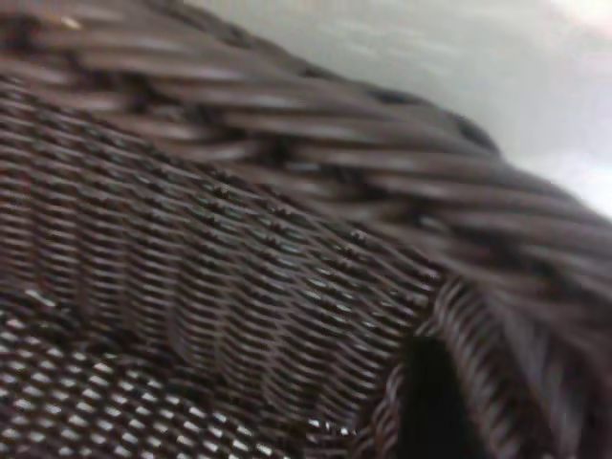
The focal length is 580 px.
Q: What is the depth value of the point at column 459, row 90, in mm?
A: 161 mm
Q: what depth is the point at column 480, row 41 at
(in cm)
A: 15.4 cm
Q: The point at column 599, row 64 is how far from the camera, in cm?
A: 14.8 cm
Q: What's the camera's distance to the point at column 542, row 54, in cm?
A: 15.1 cm
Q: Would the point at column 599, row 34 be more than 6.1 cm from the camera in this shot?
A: yes
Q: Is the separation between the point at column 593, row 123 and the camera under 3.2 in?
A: no
